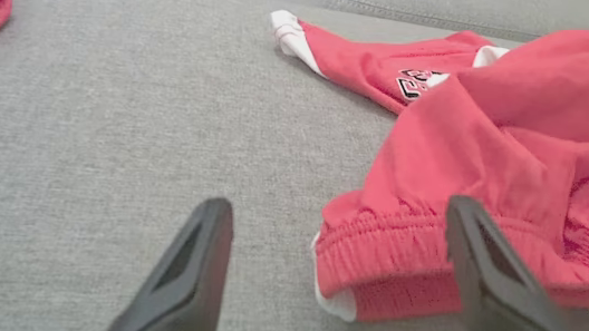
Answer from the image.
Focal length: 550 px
Measured in 3D, the distance from point (440,290) to point (332,25) is 10.5 inches.
The z-distance from the camera to point (440,290) is 6.9 inches.
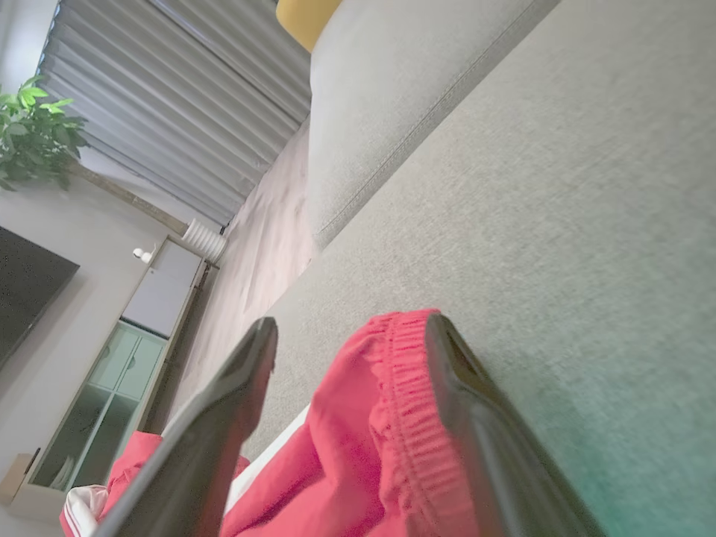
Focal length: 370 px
Measured in 3D, the distance from point (244,145) to point (546,209) is 151.3 inches.
The z-distance from the camera to point (546,209) is 7.0 inches.
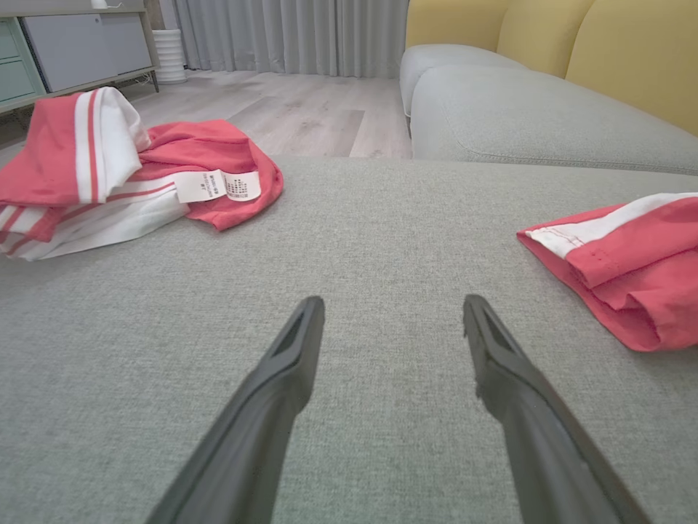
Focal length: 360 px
Measured in 3D, the distance from point (590,239) to point (646,41) is 45.7 inches.
The z-distance from the camera to point (590,239) is 7.7 inches.
